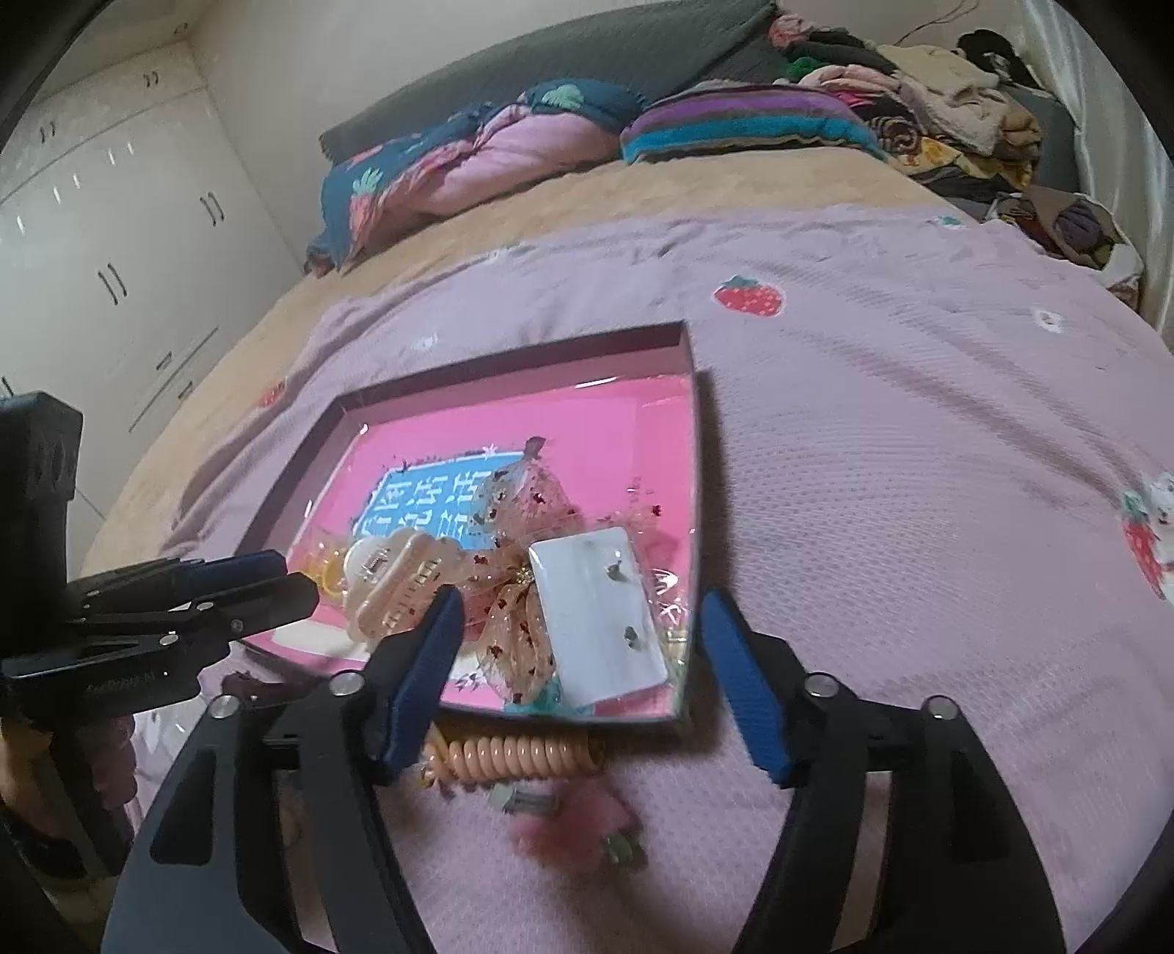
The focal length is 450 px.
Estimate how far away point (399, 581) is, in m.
0.194
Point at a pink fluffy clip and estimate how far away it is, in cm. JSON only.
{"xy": [566, 830], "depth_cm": 10.9}
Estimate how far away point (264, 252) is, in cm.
194.5
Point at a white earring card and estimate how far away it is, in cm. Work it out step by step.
Pixel: (599, 617)
Edge pixels: (548, 635), (652, 612)
Size in pixels = √((652 - 548)² + (635 - 612)²) = 107 px
Actual size ≈ 4.0 cm
Depth = focal length · actual size / size in pixels = 450 · 4.0 / 107 = 16.8 cm
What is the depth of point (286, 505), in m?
0.298
